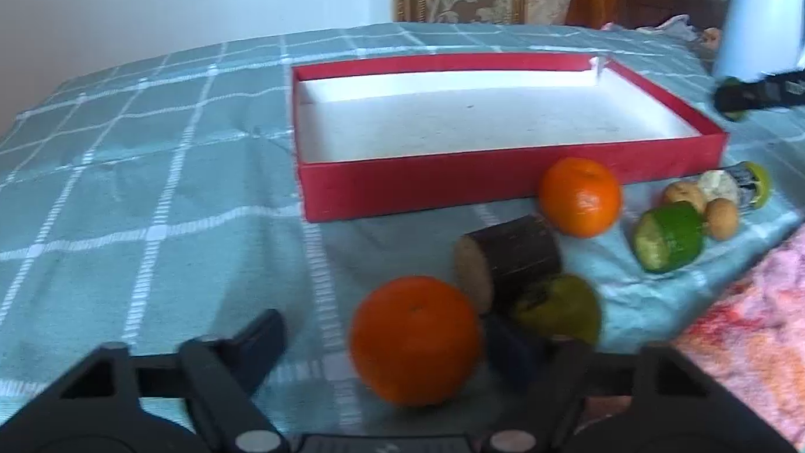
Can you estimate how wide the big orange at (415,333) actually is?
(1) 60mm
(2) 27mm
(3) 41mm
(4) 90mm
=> (3)
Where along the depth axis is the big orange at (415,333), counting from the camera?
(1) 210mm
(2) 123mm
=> (2)
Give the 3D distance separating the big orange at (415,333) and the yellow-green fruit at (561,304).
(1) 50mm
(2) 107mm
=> (1)
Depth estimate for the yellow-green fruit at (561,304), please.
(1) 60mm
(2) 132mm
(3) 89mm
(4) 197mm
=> (2)
